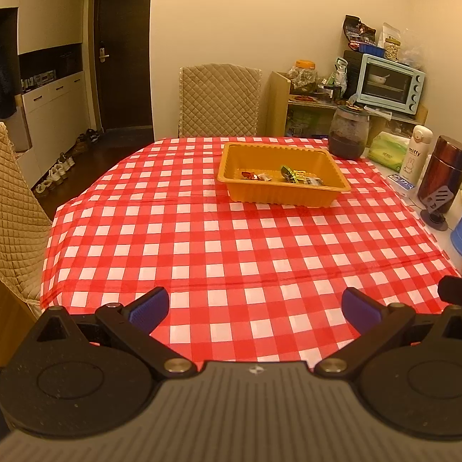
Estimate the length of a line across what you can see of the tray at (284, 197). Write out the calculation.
True size ≈ 27.5 cm
Edge pixels: (218, 170), (346, 179)
Apparent size = √((346 − 218)² + (179 − 170)²) = 128 px
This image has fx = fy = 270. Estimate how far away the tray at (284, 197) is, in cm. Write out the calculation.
Depth = focal length × true size ÷ apparent size = 270 × 27.5 ÷ 128 = 58.0 cm
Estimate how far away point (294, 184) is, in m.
0.51
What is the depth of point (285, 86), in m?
1.16
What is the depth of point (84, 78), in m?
2.27
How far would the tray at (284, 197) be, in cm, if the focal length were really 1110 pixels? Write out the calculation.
Depth = focal length × true size ÷ apparent size = 1110 × 27.5 ÷ 128 = 238.5 cm
